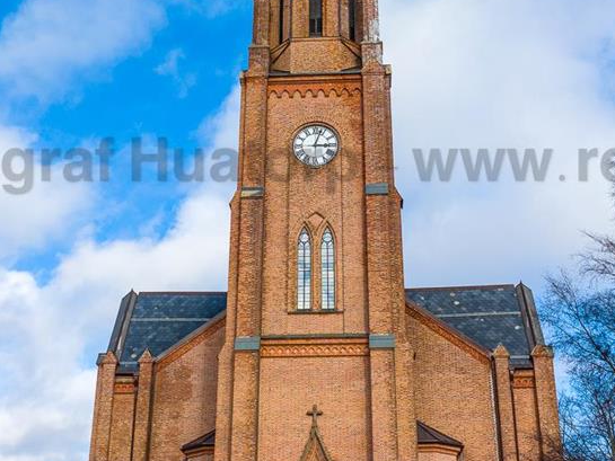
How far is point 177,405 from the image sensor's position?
1433 inches

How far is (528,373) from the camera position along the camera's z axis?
3598 centimetres

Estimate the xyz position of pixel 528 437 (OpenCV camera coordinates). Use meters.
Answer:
(8.32, 7.76, 34.98)

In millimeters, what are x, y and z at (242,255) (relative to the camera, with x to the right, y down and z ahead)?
(-2363, 870, 33322)

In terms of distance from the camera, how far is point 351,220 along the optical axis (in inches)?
1338

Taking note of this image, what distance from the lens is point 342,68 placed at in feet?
119

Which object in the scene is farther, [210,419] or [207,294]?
[207,294]

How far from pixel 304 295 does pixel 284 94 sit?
27.0ft

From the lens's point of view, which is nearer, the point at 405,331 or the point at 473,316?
the point at 405,331

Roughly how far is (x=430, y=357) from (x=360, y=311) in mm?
4944

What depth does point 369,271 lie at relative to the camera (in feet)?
108

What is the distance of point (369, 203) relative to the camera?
33557 millimetres

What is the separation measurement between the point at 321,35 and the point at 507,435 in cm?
1746

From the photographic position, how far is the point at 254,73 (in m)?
36.1

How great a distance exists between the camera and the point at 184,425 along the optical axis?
118ft

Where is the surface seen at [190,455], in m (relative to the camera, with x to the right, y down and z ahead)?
(-4.35, 8.33, 34.71)

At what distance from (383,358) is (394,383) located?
2.97 ft

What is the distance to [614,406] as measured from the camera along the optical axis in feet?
71.3

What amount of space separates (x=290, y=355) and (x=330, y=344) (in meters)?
1.43

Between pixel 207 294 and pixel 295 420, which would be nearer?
pixel 295 420

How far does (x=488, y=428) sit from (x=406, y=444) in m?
5.53
